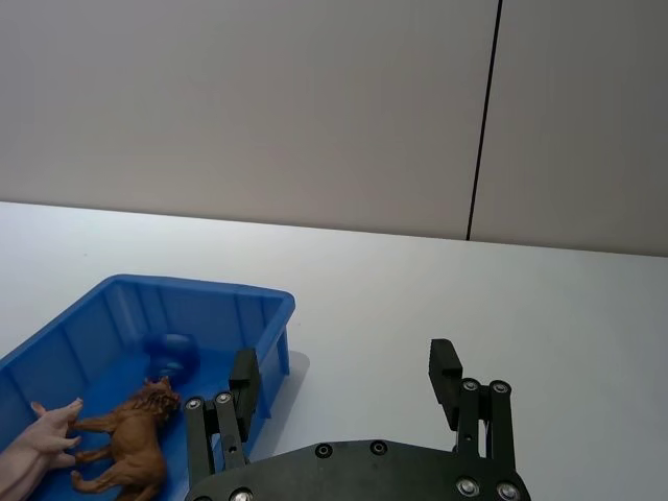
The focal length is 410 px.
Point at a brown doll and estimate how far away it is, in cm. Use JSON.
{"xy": [133, 423], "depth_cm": 28.2}
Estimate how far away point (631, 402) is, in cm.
33.0
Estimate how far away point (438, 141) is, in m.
0.51
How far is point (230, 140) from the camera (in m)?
0.58
